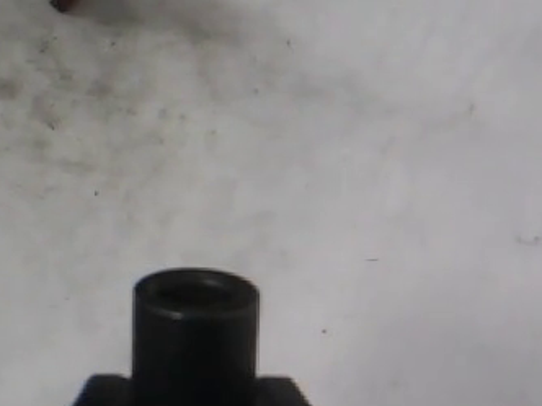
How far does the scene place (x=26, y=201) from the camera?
37.5 cm

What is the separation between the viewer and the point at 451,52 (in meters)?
0.382

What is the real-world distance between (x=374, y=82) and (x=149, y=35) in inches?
4.36

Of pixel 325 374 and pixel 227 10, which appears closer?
pixel 325 374

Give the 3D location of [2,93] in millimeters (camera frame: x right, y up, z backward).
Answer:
(-132, 54, -385)

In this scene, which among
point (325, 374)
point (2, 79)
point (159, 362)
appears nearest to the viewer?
point (159, 362)

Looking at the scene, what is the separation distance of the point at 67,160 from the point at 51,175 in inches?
0.42

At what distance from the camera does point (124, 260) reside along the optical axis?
368mm

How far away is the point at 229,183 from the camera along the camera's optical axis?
0.374 m

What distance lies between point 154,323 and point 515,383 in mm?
281

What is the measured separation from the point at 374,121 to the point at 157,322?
11.16 inches

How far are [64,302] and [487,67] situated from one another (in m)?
0.224

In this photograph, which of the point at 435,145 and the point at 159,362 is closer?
the point at 159,362

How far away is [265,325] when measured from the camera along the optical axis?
14.21 inches

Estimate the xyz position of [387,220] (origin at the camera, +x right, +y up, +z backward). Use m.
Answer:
(0.053, -0.008, -0.368)

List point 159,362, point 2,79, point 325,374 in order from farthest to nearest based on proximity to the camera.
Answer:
point 2,79 > point 325,374 > point 159,362

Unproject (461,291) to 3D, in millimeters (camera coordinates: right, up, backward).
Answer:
(83, -39, -361)

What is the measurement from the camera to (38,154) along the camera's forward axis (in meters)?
0.379

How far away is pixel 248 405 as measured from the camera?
11.1 cm

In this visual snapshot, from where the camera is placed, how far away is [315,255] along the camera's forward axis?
1.201 feet

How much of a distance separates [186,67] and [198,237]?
83 mm

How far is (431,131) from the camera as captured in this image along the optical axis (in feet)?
1.231
